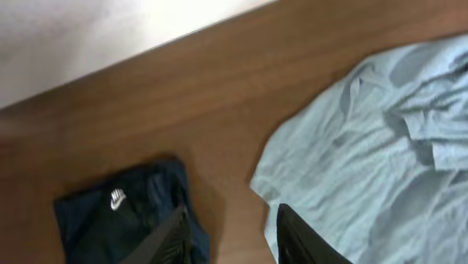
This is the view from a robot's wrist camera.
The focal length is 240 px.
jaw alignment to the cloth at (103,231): left: 20.7 cm, down: 23.2 cm
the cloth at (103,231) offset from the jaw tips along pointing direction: 19.4 cm
